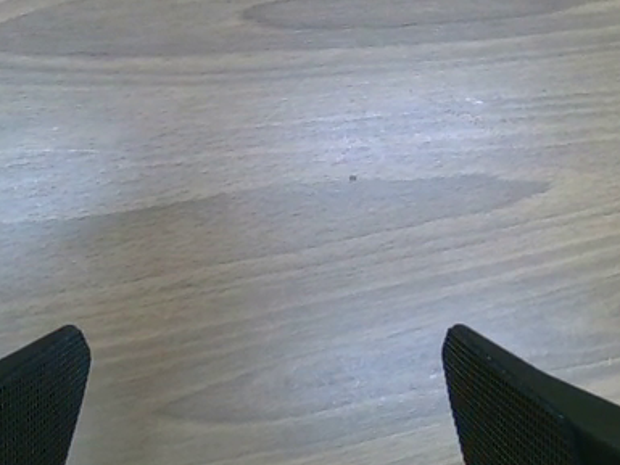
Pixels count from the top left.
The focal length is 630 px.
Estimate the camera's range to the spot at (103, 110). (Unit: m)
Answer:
0.233 m
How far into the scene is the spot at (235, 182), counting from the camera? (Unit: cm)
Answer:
24.8 cm
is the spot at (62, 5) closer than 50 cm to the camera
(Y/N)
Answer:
Y
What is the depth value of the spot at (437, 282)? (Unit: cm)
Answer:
27.4 cm
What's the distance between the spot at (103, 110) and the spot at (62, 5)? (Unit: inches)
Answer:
1.6 in
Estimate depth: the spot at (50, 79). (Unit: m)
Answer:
0.228 m
